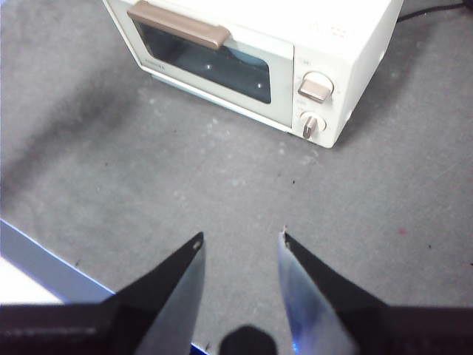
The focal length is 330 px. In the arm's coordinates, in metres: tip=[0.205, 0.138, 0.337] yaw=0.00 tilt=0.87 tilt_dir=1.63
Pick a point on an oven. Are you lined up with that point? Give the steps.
Oven: pixel (281, 52)
Spot straight below the gripper: (257, 321)
Error right in the image ≈ 0.032 m
Error up in the image ≈ 0.252 m
Image right, in the arm's axes = (cos(yaw), sin(yaw)) = (cos(0.00), sin(0.00)) = (1.000, 0.000)
Image up, in the arm's axes = (-sin(yaw), cos(yaw)) = (0.000, 1.000)
Move = error right × image right + error up × image up = 0.032 × (1.000, 0.000) + 0.252 × (0.000, 1.000) = (0.032, 0.252) m
Goal = tip + move = (0.205, 0.138) + (0.032, 0.252) = (0.237, 0.390) m
Distance to move = √(0.032² + 0.252²) = 0.254 m
Lined up (within 0.02 m)? 0.254 ≥ 0.02, so no
